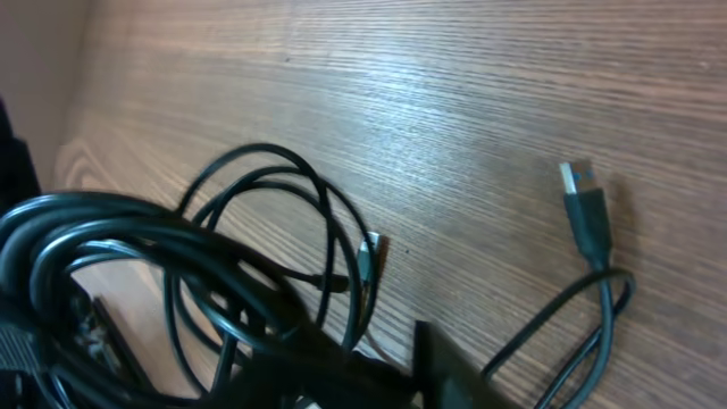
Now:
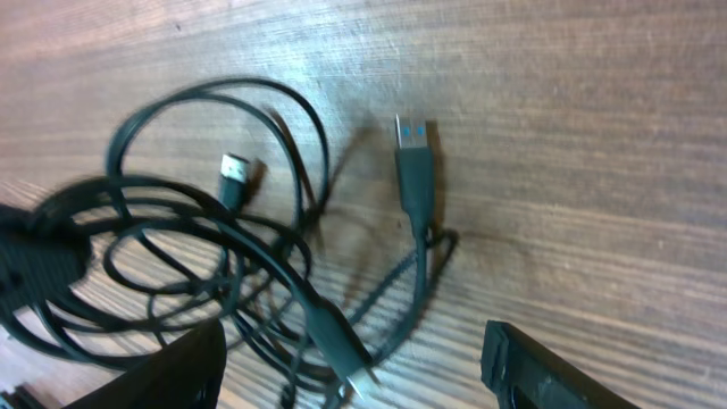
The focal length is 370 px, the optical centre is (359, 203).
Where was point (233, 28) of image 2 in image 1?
[325, 72]
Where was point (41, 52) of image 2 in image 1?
[183, 49]
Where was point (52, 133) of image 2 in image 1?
[174, 111]
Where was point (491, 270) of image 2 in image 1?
[462, 303]
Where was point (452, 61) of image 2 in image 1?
[472, 142]
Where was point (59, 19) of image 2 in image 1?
[203, 28]
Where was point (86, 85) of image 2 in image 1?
[208, 82]
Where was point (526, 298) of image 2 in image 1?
[481, 330]
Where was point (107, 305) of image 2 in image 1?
hidden
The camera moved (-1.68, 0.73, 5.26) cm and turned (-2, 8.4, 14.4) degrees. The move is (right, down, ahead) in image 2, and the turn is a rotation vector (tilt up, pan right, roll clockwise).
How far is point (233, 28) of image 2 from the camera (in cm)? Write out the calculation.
In image 1: (325, 72)
Lens distortion: small
Corrected for the turn = (325, 72) rotated by (2, -8.4, -14.4) degrees = (234, 73)
Shift in y = 73 − 28 = 45 px
Pixels from centre = 73 − 203 = -130 px
Depth = (focal length × move down − pixels from centre × move ahead) ÷ shift = (370 × 0.73 − (-130) × 5.26) ÷ 45 = (270.1 − (-683.8)) ÷ 45 = 953.9 ÷ 45 = 21.2 cm
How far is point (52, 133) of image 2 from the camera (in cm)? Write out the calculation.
In image 1: (174, 111)
Lens distortion: small
Corrected for the turn = (174, 111) rotated by (2, -8.4, -14.4) degrees = (78, 149)
Shift in x = 78 − 52 = 26 px
Pixels from centre = 78 − 359 = -281 px
Depth = (focal length × move right − pixels from centre × move ahead) ÷ shift = (370 × (-1.68) − (-281) × 5.26) ÷ 26 = (-621.6 − (-1478.06)) ÷ 26 = 856.46 ÷ 26 = 32.9 cm
